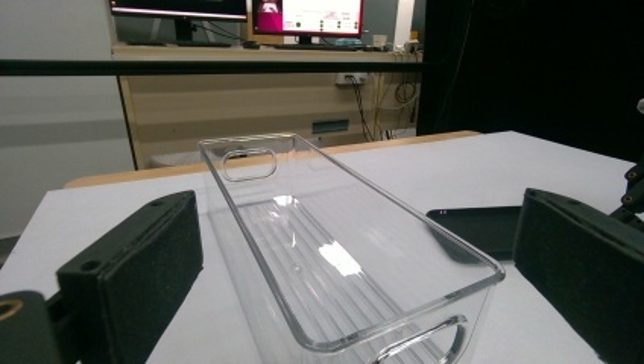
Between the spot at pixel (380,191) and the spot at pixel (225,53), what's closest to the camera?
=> Should be the spot at pixel (380,191).
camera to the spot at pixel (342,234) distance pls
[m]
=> It's 0.28 m away.
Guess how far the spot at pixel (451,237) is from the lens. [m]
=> The depth is 0.17 m.
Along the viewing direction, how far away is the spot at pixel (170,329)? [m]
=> That's 0.20 m.
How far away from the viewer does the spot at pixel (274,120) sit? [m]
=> Depth: 1.56 m.
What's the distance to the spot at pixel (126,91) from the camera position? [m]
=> The spot at pixel (126,91) sits about 1.24 m away.
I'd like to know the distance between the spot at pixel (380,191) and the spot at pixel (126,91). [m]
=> Around 1.33 m.
